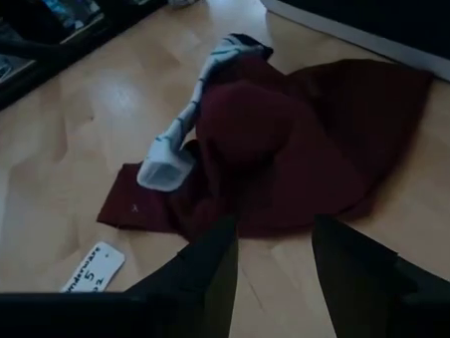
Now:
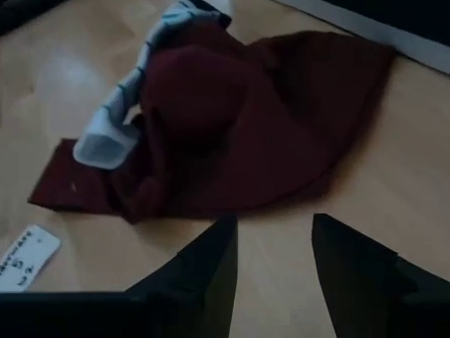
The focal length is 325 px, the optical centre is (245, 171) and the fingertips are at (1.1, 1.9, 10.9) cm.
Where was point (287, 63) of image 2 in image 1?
[328, 92]
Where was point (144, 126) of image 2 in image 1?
[200, 154]
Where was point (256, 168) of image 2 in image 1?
[303, 190]
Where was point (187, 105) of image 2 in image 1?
[238, 134]
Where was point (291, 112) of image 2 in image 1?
[332, 138]
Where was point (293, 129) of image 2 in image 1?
[335, 155]
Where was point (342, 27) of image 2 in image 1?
[379, 53]
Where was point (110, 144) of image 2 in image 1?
[169, 169]
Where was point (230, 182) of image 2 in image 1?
[279, 204]
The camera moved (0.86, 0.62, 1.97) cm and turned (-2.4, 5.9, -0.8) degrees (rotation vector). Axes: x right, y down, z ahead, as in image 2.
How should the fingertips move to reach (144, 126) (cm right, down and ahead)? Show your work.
Same point in image 1: (200, 154)
Lens distortion: small
Corrected for the turn = (200, 154) rotated by (2.4, -5.9, 0.8) degrees = (165, 139)
Parallax in x = 165 - 144 = 21 px
Pixels from centre = 165 - 245 = -80 px
Depth = (focal length * move right - pixels from centre * move ahead) / parallax = (325 * 0.86 - (-80) * 1.97) / 21 = (279.5 - (-157.6)) / 21 = 437.1 / 21 = 20.8 cm
Right of the camera = (x - centre x) * depth / focal length = (144 - 245) * 20.8 / 325 = -6.5 cm
Down from the camera = (y - centre y) * depth / focal length = (126 - 171) * 20.8 / 325 = -2.9 cm
From the fingertips = (right, down, depth) - fingertips = (-6.5, -2.9, 20.8) - (1.1, 1.9, 10.9) = (-7.6, -4.8, 9.9) cm
Would closing now pinch that exact spot? no
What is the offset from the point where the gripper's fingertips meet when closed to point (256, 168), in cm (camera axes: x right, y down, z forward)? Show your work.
Same point in image 1: (303, 190)
Lens distortion: small
Corrected for the turn = (303, 190) rotated by (2.4, -5.9, 0.8) degrees = (269, 177)
Parallax in x = 269 - 256 = 13 px
Pixels from centre = 269 - 245 = 24 px
Depth = (focal length * move right - pixels from centre * move ahead) / parallax = (325 * 0.86 - 24 * 1.97) / 13 = (279.5 - 47.28) / 13 = 232.22 / 13 = 17.9 cm
Right of the camera = (x - centre x) * depth / focal length = (256 - 245) * 17.9 / 325 = 0.6 cm
Down from the camera = (y - centre y) * depth / focal length = (168 - 171) * 17.9 / 325 = -0.2 cm
From the fingertips = (right, down, depth) - fingertips = (0.6, -0.2, 17.9) - (1.1, 1.9, 10.9) = (-0.5, -2.1, 7.0) cm
Would closing now pinch that exact spot? no
